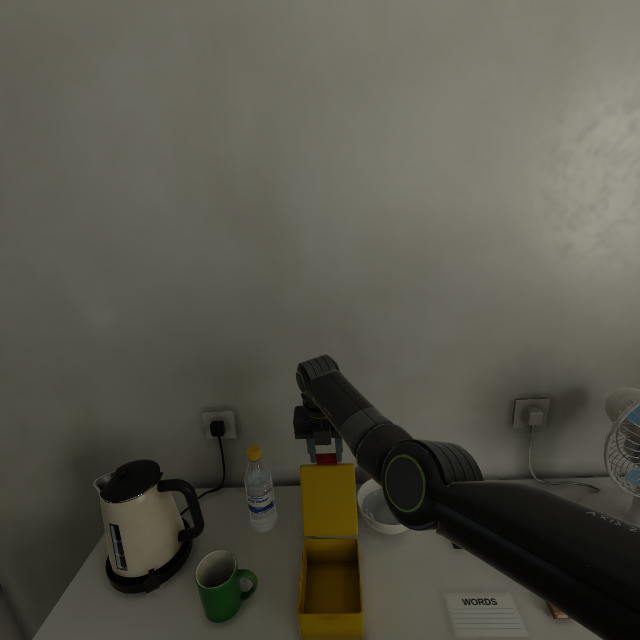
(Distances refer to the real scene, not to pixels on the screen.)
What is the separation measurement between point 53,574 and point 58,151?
128.5 cm

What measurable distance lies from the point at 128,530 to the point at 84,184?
729mm

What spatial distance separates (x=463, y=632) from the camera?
652mm

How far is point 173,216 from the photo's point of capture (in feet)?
2.646

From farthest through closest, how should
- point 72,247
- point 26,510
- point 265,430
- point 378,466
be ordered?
1. point 26,510
2. point 265,430
3. point 72,247
4. point 378,466

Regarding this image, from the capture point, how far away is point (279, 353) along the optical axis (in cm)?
90.4

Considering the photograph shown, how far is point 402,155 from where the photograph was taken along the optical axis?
75.1 centimetres

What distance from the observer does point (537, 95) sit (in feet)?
2.324

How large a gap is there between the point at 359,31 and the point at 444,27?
157mm

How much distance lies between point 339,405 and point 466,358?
47.0 cm

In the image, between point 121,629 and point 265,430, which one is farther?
point 265,430

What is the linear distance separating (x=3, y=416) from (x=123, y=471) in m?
0.508

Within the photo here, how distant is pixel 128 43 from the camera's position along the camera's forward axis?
705mm

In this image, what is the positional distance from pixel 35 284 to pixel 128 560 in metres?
0.653

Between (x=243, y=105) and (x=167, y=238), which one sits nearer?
(x=243, y=105)

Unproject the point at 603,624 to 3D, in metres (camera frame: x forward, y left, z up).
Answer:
(0.253, -0.196, -0.210)

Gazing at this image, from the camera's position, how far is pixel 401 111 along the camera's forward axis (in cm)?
72.5

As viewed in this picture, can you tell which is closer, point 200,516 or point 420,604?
point 420,604

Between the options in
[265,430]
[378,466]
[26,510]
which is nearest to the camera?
[378,466]

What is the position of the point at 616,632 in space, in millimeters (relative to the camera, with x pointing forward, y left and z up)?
(246, -199, -210)

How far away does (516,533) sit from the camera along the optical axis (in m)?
0.306

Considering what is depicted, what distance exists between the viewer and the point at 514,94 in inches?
27.92

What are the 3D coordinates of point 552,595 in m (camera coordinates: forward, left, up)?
(0.282, -0.179, -0.212)
